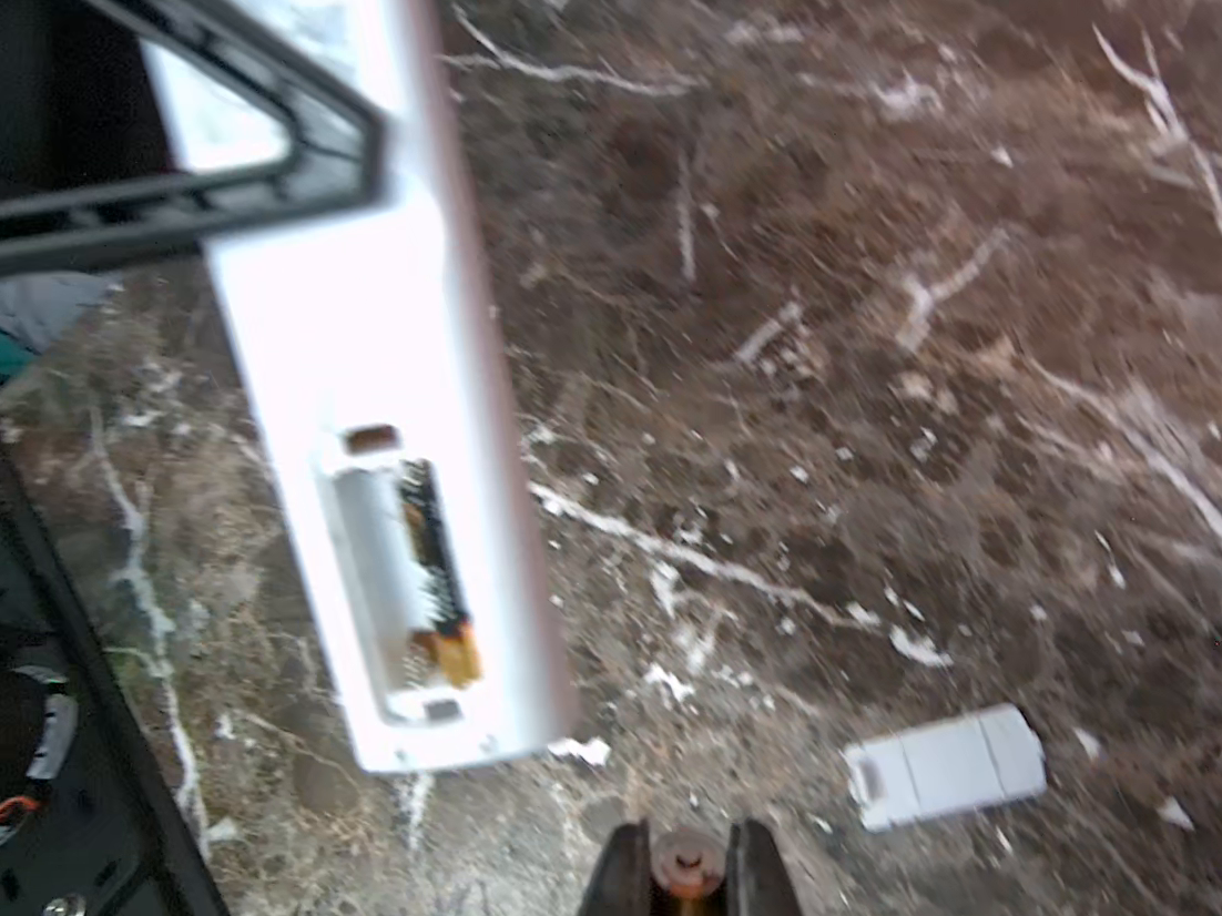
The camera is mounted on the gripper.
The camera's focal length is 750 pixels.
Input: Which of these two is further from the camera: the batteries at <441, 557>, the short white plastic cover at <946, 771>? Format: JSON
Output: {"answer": "short white plastic cover"}
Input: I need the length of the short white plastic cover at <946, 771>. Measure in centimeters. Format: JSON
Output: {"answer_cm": 6.3}
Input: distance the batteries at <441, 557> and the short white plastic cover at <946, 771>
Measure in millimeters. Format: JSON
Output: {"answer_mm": 186}
